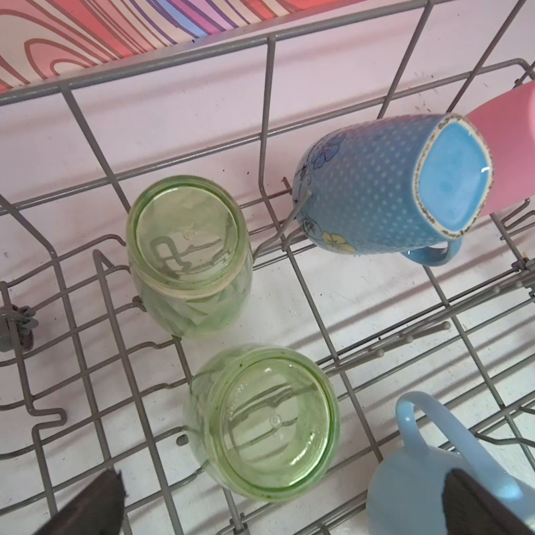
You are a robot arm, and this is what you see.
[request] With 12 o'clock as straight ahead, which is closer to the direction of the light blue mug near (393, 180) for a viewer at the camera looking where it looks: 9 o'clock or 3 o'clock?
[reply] 3 o'clock
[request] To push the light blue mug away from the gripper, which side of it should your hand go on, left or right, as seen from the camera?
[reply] left
